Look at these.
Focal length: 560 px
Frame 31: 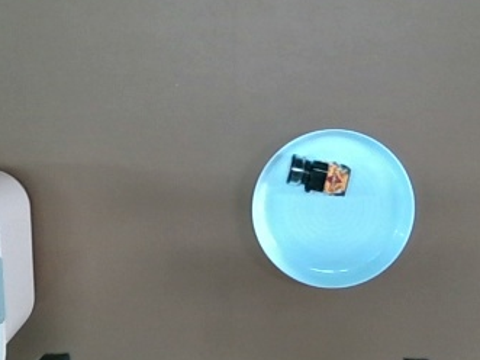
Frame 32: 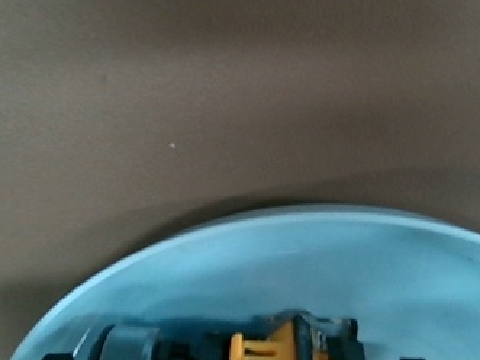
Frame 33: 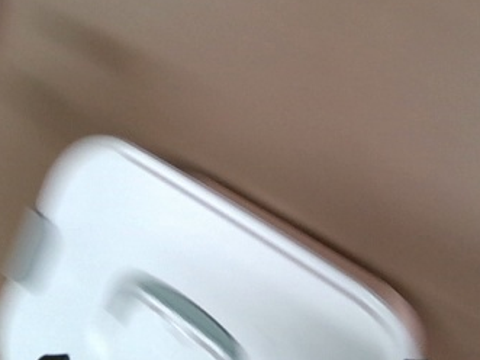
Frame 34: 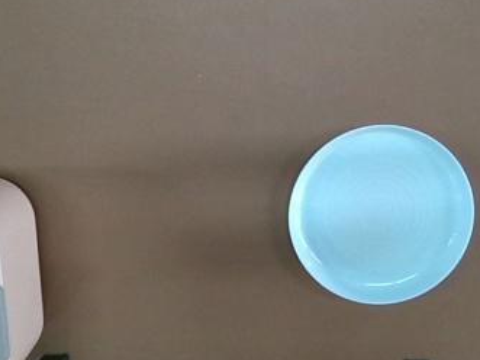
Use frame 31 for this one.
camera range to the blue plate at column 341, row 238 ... 65.9 centimetres.
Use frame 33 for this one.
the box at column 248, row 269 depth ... 38.0 centimetres.
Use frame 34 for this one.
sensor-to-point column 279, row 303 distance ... 59.7 centimetres.
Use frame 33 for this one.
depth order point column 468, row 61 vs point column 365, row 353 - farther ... Point column 468, row 61.
